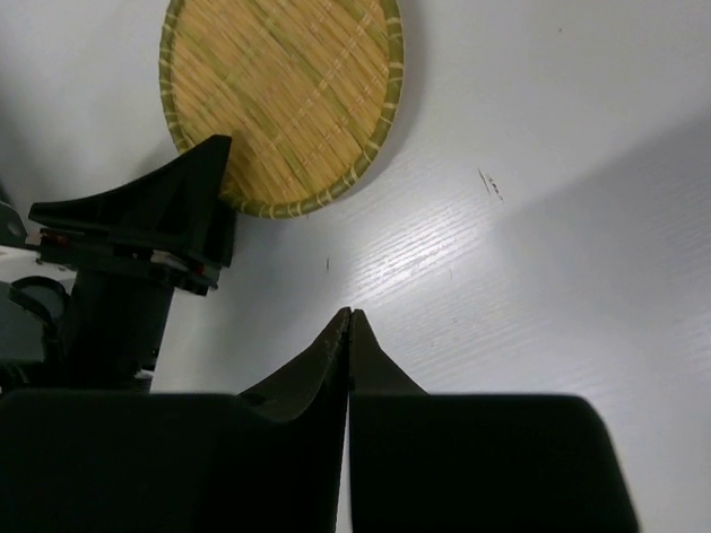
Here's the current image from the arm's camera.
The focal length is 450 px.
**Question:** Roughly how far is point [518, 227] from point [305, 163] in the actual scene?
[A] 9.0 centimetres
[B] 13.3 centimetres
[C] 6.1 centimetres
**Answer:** B

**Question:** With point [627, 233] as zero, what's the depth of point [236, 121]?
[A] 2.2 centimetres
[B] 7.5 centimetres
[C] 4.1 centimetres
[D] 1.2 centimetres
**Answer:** B

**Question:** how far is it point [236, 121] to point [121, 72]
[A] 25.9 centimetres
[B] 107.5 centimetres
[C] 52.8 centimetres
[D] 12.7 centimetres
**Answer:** D

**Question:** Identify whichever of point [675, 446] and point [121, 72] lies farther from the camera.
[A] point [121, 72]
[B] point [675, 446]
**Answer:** A

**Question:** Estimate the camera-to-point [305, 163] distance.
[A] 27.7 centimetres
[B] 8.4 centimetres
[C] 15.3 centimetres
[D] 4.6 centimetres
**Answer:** A

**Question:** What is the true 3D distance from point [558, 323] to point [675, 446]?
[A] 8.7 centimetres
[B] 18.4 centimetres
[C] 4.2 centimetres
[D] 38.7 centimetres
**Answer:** A

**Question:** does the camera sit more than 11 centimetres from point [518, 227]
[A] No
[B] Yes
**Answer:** B

